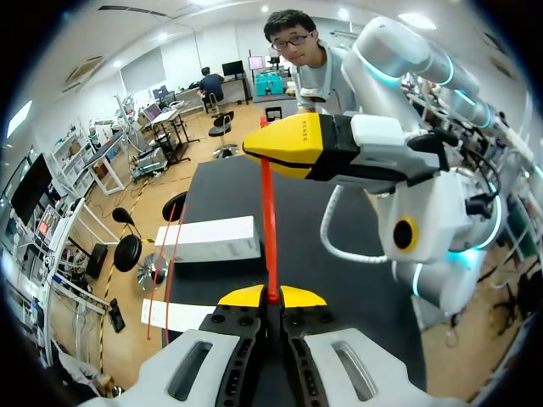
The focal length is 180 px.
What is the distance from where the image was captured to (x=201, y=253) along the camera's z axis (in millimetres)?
439

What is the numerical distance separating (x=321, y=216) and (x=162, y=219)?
1.793 m

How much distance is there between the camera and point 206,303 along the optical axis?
1.306ft

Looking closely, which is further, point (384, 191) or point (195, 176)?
point (195, 176)

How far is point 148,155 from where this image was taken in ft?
6.682

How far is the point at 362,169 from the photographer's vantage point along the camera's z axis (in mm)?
111

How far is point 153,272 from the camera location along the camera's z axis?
1218 millimetres

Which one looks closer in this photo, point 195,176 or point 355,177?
point 355,177

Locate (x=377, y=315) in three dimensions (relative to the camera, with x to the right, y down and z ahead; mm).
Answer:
(255, 262, 339)

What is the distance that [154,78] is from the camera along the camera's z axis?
320.1 centimetres

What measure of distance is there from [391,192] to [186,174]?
2.456m

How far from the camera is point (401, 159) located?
8.9cm

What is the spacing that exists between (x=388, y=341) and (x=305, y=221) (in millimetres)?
430

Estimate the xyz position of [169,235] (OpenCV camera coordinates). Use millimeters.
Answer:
(-283, 68, 416)

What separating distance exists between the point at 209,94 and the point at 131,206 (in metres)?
2.592

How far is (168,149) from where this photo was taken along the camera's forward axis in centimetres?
229.8

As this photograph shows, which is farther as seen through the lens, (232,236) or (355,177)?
(232,236)
